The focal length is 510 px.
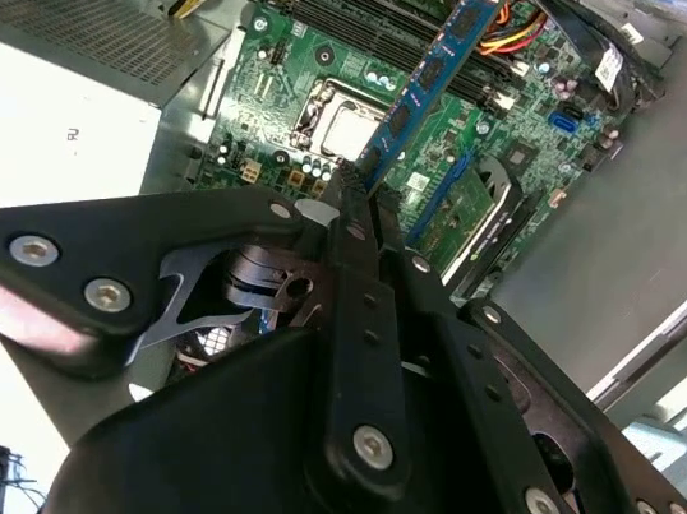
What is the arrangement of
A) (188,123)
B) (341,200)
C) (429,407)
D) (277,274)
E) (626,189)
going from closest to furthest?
(429,407) → (277,274) → (341,200) → (188,123) → (626,189)

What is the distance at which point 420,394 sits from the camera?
89 mm

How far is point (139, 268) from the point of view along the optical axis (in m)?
0.08

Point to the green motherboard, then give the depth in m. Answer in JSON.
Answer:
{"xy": [299, 112], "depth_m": 0.325}

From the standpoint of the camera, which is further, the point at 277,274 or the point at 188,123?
the point at 188,123

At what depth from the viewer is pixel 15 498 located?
5.975 ft

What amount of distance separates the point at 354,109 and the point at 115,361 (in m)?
0.28

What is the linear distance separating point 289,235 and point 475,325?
46mm

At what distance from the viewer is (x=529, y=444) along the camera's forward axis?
3.09 inches

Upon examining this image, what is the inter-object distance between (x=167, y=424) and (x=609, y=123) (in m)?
0.35

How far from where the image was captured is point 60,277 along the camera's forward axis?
7.0cm

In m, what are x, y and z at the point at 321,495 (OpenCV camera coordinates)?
(-0.003, 0.029, 0.062)

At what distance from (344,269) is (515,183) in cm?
21.7

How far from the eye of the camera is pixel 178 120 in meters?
0.23

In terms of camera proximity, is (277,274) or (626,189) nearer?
(277,274)

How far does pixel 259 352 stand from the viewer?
0.08 meters

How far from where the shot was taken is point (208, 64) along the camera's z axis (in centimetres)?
26.5

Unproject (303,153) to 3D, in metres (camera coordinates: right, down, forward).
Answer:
(-0.027, -0.070, 0.341)
